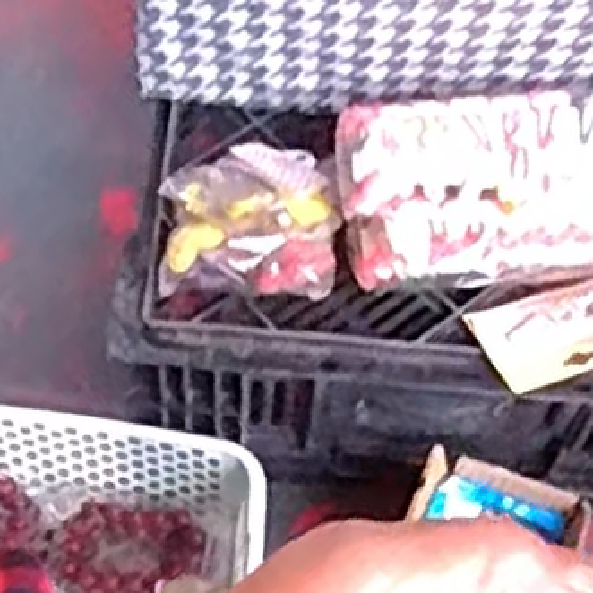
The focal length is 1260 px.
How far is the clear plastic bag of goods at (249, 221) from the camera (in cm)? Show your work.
Edges: (169, 224), (340, 223)
Physical size ≈ 9.7 cm
Size in pixels = √((340 - 169)² + (224 - 223)²) = 171 px
Distance from the camera = focal length × physical size / size in pixels = 1260 × 9.7 / 171 = 71.5 cm
